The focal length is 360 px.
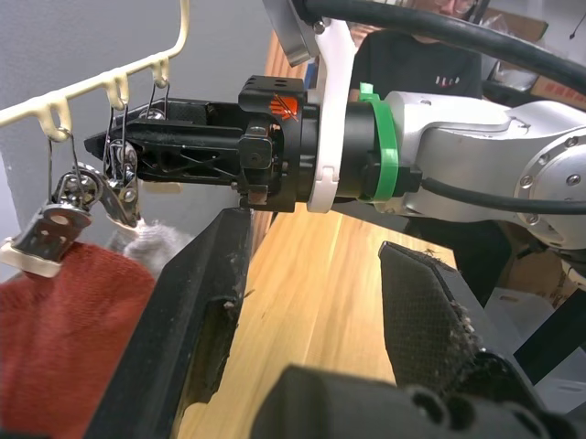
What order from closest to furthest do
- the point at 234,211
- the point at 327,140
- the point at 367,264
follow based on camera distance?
the point at 234,211 < the point at 327,140 < the point at 367,264

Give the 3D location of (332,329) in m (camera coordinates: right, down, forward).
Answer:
(0.047, 0.129, 0.416)

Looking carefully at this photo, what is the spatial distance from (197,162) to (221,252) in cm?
8.4

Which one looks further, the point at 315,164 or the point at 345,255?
the point at 345,255

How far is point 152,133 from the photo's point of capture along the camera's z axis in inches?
5.76

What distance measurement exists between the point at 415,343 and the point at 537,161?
12.4 cm

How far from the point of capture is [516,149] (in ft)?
0.506

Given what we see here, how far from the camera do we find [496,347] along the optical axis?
0.204 feet

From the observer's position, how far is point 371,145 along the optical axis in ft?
0.510

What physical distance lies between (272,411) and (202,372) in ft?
0.061

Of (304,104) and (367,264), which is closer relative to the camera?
(304,104)

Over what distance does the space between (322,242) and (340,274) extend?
7.4 centimetres

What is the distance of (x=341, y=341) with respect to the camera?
40.1 centimetres

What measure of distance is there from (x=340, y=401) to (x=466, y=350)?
0.029m

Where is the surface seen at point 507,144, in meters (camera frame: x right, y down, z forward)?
(0.093, -0.032, 0.153)

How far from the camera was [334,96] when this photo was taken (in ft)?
0.471

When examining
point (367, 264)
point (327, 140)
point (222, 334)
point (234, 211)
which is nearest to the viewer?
point (222, 334)

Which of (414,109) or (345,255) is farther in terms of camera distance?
(345,255)

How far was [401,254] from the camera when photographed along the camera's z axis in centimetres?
9.5

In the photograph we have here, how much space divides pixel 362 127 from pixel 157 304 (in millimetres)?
119

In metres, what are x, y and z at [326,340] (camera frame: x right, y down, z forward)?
(0.038, 0.136, 0.400)

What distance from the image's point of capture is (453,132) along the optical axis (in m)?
0.154

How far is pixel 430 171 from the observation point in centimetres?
16.3
